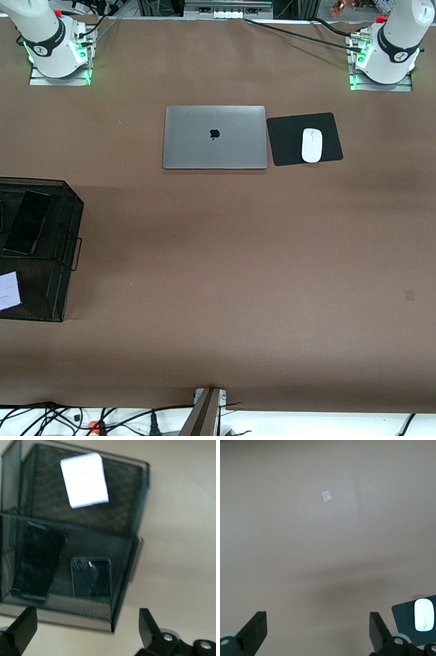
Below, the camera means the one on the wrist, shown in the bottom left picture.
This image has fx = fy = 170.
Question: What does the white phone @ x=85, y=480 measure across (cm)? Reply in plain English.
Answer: The physical width of the white phone @ x=85, y=480 comes out to 9.3 cm.

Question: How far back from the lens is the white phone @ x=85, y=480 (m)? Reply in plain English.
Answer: Measured from the camera, the white phone @ x=85, y=480 is 0.396 m away.

